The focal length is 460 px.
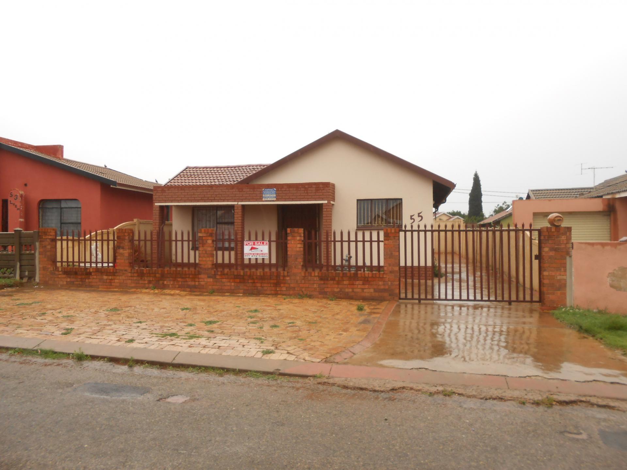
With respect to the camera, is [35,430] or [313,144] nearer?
[35,430]

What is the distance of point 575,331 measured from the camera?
741cm

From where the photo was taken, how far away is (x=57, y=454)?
3420mm

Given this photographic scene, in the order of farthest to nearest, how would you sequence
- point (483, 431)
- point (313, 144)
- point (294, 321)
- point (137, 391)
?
point (313, 144)
point (294, 321)
point (137, 391)
point (483, 431)

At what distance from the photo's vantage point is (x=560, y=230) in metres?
8.96

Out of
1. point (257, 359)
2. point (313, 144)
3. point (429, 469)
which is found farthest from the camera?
point (313, 144)

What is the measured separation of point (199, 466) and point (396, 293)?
24.4 feet

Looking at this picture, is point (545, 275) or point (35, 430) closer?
point (35, 430)

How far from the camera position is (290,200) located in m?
15.2

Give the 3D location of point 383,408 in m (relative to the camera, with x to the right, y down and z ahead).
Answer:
(0.67, 1.67, 4.48)

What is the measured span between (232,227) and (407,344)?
436 inches

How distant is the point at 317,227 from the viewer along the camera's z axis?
1662 cm

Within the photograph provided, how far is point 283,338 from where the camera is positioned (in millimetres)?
6926

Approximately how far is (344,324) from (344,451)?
4.42 metres

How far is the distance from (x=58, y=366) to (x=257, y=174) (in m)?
11.4

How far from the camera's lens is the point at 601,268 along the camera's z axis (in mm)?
8594

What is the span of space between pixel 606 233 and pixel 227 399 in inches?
750

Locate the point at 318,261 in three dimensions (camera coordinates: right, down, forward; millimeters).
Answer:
(187, 934, 16109)

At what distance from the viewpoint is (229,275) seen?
11.3 metres

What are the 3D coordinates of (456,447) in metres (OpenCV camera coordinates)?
(1.11, 1.66, 3.62)

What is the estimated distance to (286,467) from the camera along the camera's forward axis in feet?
10.8

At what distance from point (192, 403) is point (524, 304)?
770 cm
